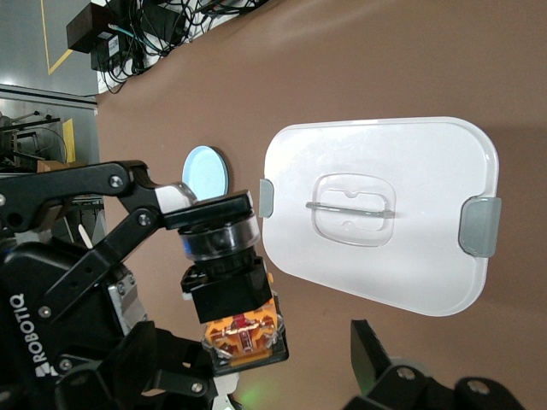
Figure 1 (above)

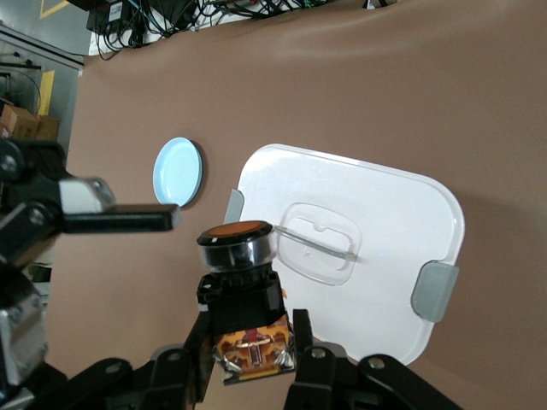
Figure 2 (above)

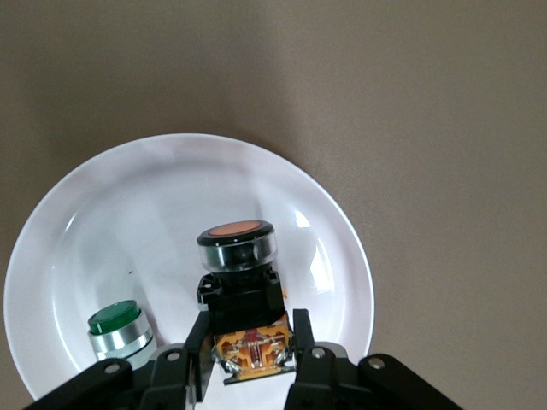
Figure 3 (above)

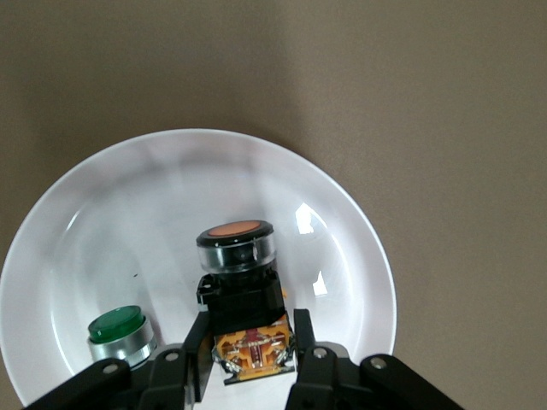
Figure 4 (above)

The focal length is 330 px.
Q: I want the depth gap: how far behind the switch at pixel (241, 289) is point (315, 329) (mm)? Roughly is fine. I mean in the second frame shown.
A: Along the optical axis, point (315, 329) lies beyond the switch at pixel (241, 289) by 301 mm.
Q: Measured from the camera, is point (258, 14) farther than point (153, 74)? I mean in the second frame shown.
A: Nope
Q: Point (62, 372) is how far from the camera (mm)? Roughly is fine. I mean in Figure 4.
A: Seen from the camera, point (62, 372) lies at a depth of 163 mm.
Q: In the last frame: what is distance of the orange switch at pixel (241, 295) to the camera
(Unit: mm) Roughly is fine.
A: The orange switch at pixel (241, 295) lies at roughly 140 mm from the camera.
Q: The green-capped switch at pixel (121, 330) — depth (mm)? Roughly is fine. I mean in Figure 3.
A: Seen from the camera, the green-capped switch at pixel (121, 330) lies at a depth of 155 mm.
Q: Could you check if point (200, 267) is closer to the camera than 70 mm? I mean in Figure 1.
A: Nope
